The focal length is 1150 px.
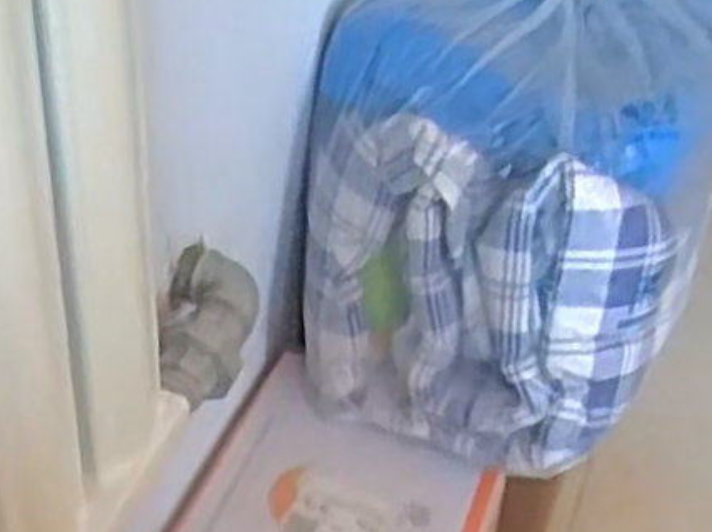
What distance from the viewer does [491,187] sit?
834 millimetres

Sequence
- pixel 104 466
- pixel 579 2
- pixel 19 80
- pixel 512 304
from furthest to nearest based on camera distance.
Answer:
pixel 579 2 → pixel 512 304 → pixel 104 466 → pixel 19 80

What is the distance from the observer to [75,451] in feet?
1.977

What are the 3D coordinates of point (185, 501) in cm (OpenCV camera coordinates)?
(-13.9, 19.2, 93.8)

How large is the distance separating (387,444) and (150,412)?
367 millimetres

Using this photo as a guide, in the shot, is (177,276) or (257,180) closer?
(177,276)

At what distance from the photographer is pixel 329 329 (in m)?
0.933

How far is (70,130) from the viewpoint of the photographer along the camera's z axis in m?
0.496

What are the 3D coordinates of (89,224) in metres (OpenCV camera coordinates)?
(-0.126, -0.020, 0.539)

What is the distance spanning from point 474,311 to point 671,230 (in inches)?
6.16

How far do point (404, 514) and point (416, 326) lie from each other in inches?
6.12

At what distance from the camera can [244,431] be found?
38.73 inches

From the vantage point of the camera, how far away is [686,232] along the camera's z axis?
892 millimetres

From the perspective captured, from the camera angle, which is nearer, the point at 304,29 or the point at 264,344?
the point at 304,29

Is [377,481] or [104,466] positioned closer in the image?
[104,466]

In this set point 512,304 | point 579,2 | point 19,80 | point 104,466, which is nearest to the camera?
point 19,80

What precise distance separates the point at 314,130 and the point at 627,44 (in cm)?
25.4

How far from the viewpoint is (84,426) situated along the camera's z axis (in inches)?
24.14

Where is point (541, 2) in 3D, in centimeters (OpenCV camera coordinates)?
(14.8, -21.1, 92.5)

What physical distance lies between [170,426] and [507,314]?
11.51 inches

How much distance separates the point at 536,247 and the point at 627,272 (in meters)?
0.072

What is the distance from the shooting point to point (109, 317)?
1.954 ft

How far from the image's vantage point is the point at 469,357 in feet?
2.967
